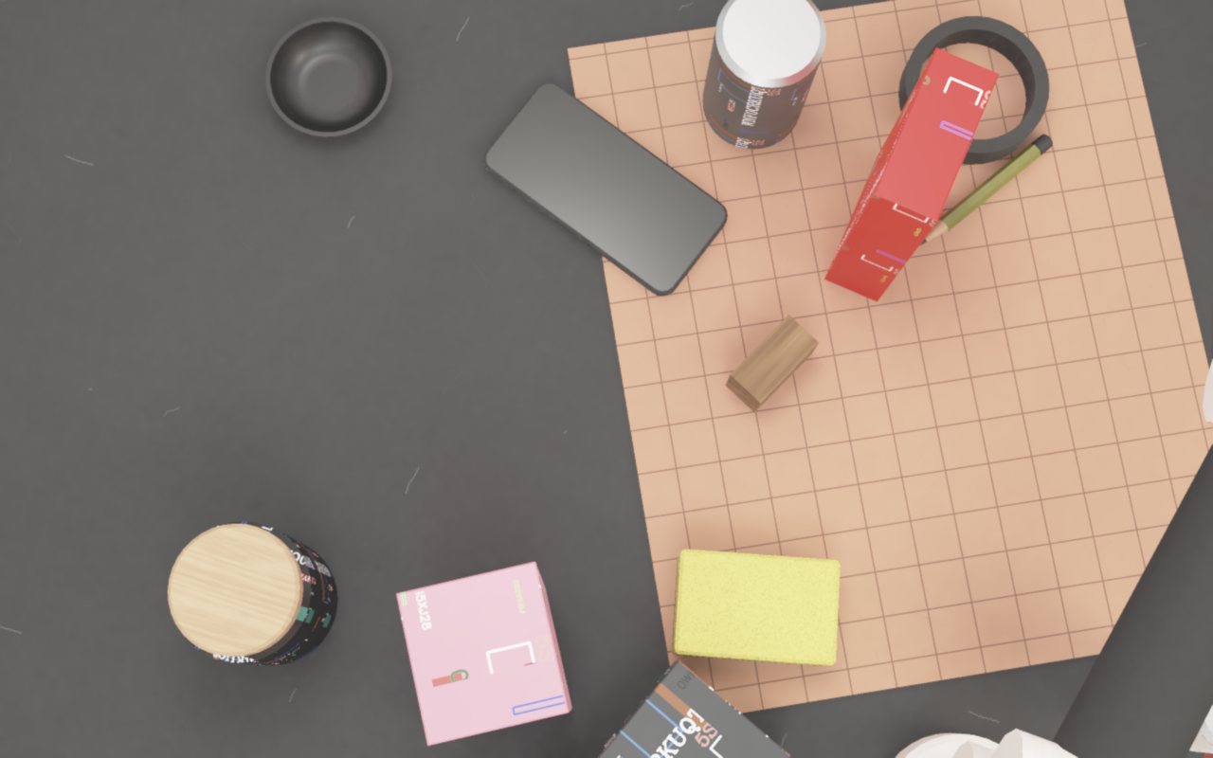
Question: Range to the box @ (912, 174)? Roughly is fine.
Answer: About 90 cm

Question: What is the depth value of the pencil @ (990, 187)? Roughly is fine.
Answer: About 108 cm

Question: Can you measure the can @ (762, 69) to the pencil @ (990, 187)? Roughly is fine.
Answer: About 20 cm

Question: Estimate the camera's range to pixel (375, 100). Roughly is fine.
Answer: About 109 cm

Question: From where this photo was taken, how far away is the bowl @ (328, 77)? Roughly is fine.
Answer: About 110 cm

